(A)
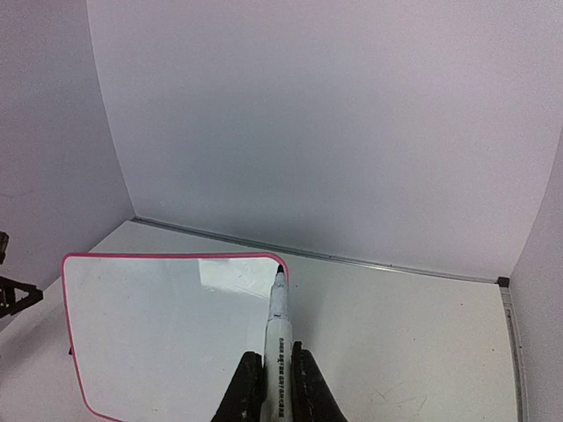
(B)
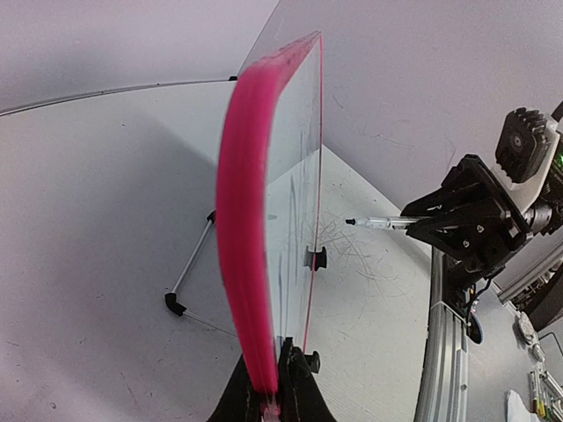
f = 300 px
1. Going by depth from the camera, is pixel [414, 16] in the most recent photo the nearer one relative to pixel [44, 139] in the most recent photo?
No.
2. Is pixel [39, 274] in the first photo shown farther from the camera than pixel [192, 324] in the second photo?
Yes.
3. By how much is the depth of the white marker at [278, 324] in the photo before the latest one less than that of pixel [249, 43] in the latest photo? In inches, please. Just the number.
26.1
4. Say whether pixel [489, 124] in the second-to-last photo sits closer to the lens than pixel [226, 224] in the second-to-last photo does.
Yes.
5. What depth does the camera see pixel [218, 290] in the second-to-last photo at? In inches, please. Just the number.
13.7
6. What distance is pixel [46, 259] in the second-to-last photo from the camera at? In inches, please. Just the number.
26.8
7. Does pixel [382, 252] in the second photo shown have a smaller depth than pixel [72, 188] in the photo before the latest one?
Yes.
